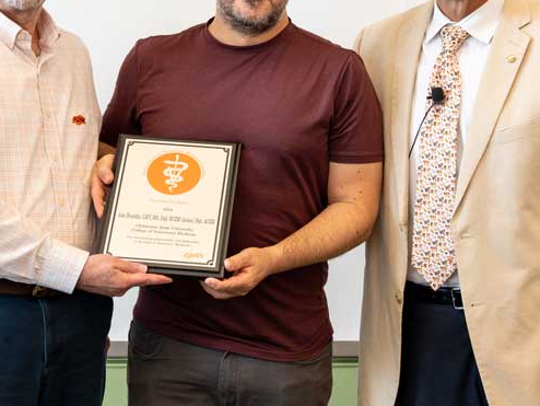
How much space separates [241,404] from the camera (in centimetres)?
226

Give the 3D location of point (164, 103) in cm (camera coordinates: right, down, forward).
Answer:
(-27, -25, 232)

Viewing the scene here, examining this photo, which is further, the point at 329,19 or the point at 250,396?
the point at 329,19

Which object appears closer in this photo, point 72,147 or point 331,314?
point 72,147

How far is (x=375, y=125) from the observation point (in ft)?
7.56

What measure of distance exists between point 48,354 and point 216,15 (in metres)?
0.96

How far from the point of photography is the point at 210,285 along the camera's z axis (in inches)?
81.3

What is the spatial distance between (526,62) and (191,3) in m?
1.21

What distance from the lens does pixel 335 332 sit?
3074 millimetres

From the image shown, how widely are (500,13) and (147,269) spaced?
1045 millimetres

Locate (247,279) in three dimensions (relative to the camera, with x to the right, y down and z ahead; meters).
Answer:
(-0.05, 0.17, 2.09)

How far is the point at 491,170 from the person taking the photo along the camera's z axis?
6.97ft

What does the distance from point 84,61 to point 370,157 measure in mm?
767

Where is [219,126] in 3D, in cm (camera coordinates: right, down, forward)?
(-13, -19, 226)

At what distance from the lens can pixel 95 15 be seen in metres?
2.93

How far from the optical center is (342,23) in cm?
296

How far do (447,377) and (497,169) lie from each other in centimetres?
52

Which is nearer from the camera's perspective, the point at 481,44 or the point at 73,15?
the point at 481,44

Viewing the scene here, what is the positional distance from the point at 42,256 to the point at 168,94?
0.57 m

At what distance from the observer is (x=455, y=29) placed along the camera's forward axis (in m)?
2.23

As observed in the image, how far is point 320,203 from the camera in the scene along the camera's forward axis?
2352 mm
